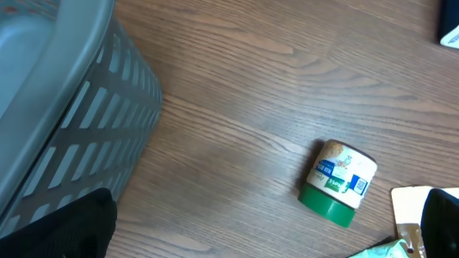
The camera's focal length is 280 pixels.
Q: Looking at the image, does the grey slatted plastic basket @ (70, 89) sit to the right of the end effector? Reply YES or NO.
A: NO
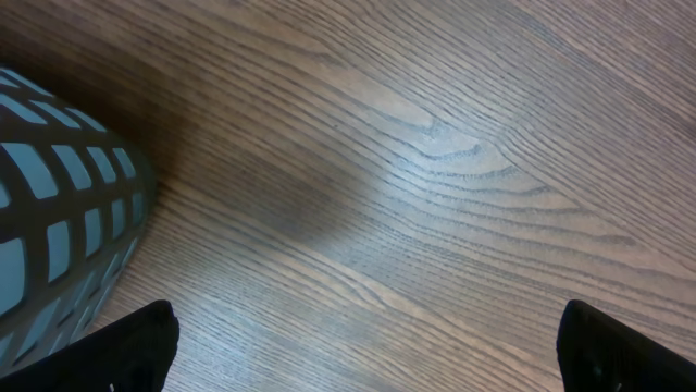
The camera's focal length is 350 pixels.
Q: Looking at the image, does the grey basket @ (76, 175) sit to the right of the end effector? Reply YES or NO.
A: NO
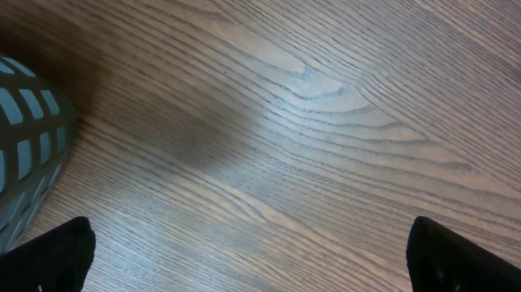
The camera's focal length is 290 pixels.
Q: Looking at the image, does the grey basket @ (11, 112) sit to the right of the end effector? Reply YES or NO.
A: NO
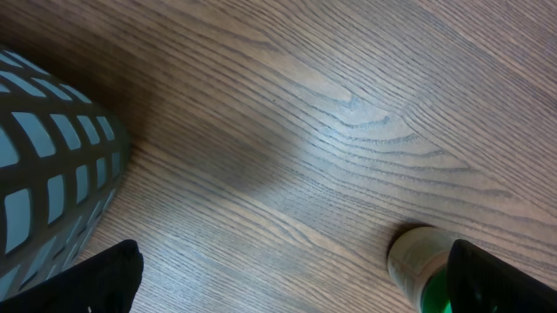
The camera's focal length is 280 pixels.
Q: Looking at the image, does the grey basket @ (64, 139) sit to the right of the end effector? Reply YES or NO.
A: NO
